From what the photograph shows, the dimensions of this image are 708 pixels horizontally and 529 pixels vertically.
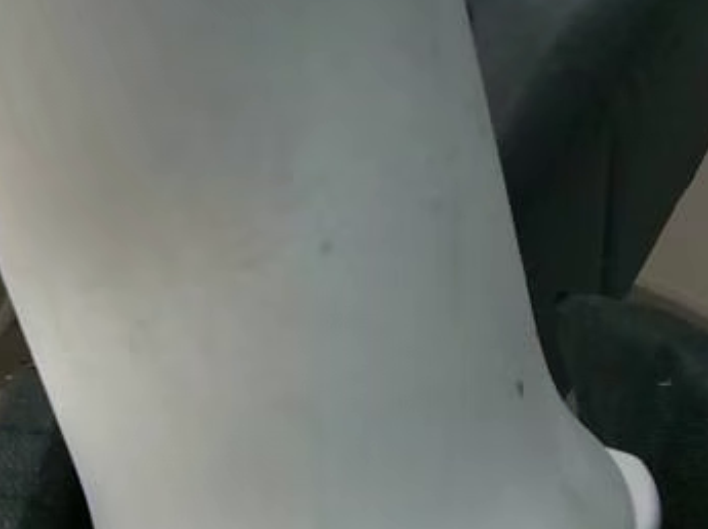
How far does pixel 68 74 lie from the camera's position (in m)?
0.055

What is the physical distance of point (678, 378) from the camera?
2.95 inches

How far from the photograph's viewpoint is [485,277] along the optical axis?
0.062 meters

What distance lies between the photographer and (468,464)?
2.39 inches

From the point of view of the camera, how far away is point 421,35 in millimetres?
58

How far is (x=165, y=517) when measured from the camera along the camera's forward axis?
0.060 metres

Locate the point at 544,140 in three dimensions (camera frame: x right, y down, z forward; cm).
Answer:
(5.6, -3.6, 24.8)

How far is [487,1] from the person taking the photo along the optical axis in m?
0.293

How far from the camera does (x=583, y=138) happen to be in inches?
10.61

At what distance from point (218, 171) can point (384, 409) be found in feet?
0.065

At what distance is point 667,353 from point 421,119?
0.116 feet

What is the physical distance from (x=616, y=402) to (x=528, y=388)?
0.022 m

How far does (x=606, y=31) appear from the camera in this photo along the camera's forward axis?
29.0 centimetres

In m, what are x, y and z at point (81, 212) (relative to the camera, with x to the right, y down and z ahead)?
(-0.018, -0.003, 0.055)

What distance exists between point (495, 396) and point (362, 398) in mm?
11

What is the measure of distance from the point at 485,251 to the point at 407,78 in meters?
0.014

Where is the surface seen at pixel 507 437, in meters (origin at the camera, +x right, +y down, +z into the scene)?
(0.011, 0.013, 0.063)
